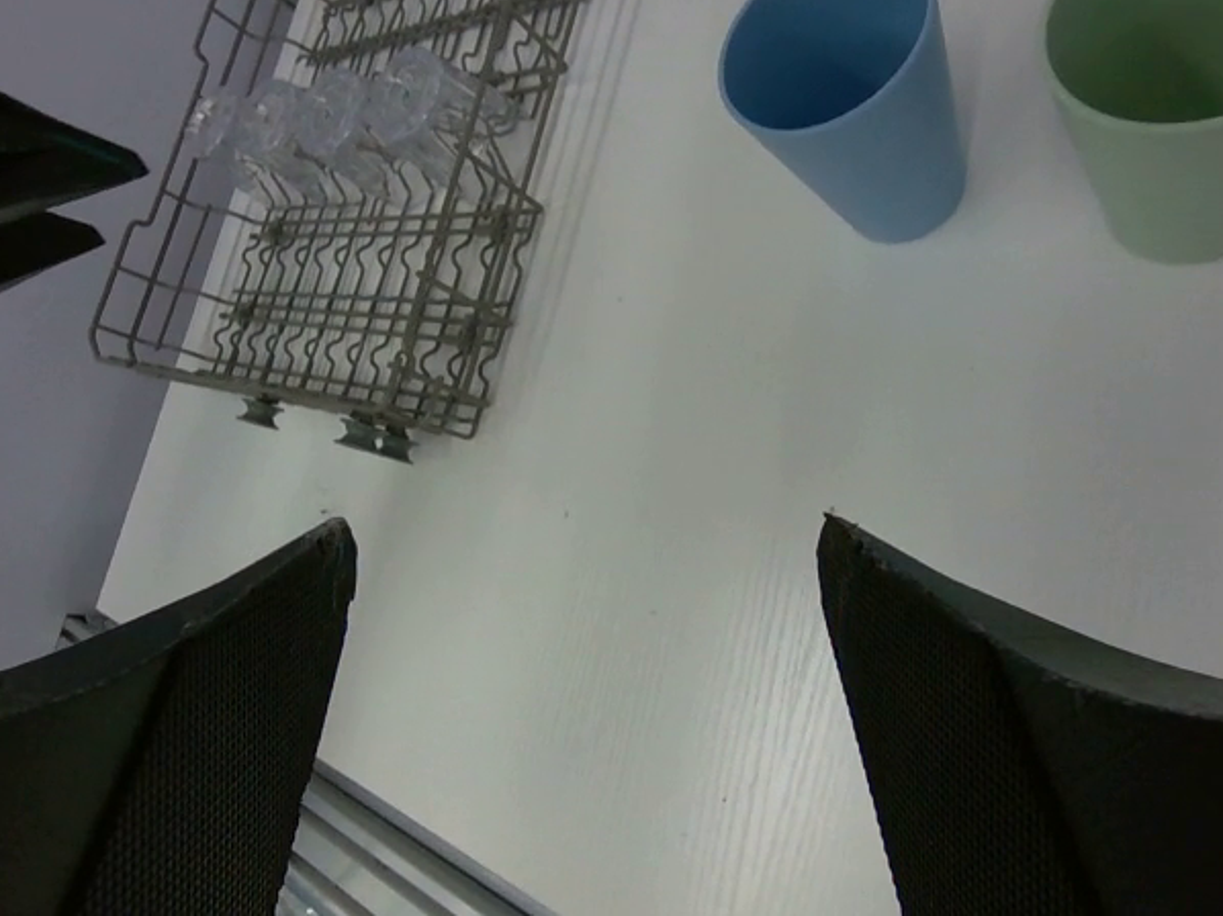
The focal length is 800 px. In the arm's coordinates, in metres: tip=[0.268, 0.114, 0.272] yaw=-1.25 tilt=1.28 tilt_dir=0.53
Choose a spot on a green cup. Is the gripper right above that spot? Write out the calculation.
Green cup: at (1150, 17)
Going straight down, the gripper lands at: (922, 637)
Gap right in the image ≈ 0.127 m
Gap up in the image ≈ 0.204 m
Image right, in the arm's axes = (cos(yaw), sin(yaw)) = (cos(-1.25), sin(-1.25)) = (0.315, -0.949)
Image up, in the arm's axes = (-sin(yaw), cos(yaw)) = (0.949, 0.315)
Move = gap right * image right + gap up * image up = 0.127 * (0.315, -0.949) + 0.204 * (0.949, 0.315) = (0.234, -0.056) m
Target = tip + move = (0.268, 0.114) + (0.234, -0.056) = (0.502, 0.058) m
Distance to move = sqrt(0.234^2 + (-0.056)^2) = 0.241 m
Lined up (within 0.02 m)? 0.241 >= 0.02, so no
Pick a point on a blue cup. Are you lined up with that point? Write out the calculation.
Blue cup: at (835, 76)
Going straight down, the gripper lands at: (922, 637)
Gap right in the image ≈ 0.012 m, after correcting for the viewing angle (in raw pixels, the point is left of the landing spot)
Gap up in the image ≈ 0.249 m
Image right, in the arm's axes = (cos(yaw), sin(yaw)) = (cos(-1.25), sin(-1.25)) = (0.315, -0.949)
Image up, in the arm's axes = (-sin(yaw), cos(yaw)) = (0.949, 0.315)
Move = gap right * image right + gap up * image up = 0.012 * (0.315, -0.949) + 0.249 * (0.949, 0.315) = (0.240, 0.067) m
Target = tip + move = (0.268, 0.114) + (0.240, 0.067) = (0.508, 0.181) m
Distance to move = sqrt(0.240^2 + 0.067^2) = 0.249 m
Lined up (within 0.02 m)? 0.249 >= 0.02, so no
